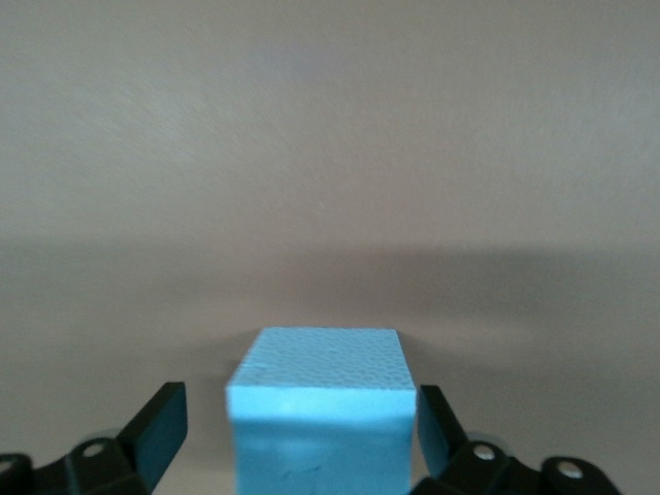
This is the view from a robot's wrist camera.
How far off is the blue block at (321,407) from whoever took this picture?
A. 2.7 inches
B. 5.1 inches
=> B. 5.1 inches
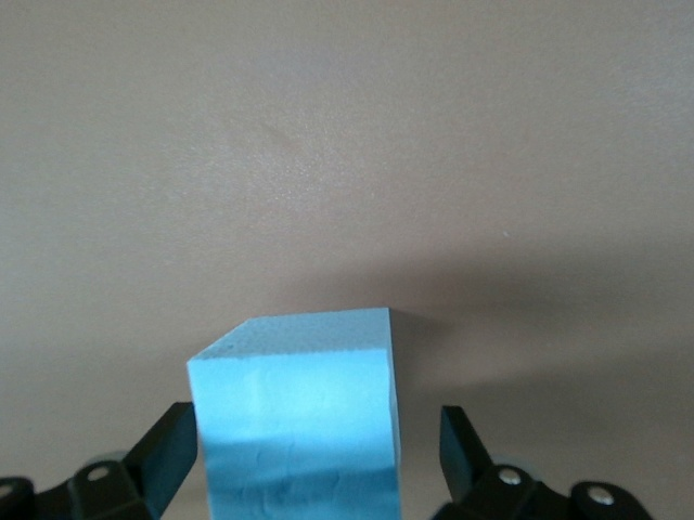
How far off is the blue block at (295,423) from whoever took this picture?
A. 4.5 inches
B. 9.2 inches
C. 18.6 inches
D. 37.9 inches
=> A. 4.5 inches
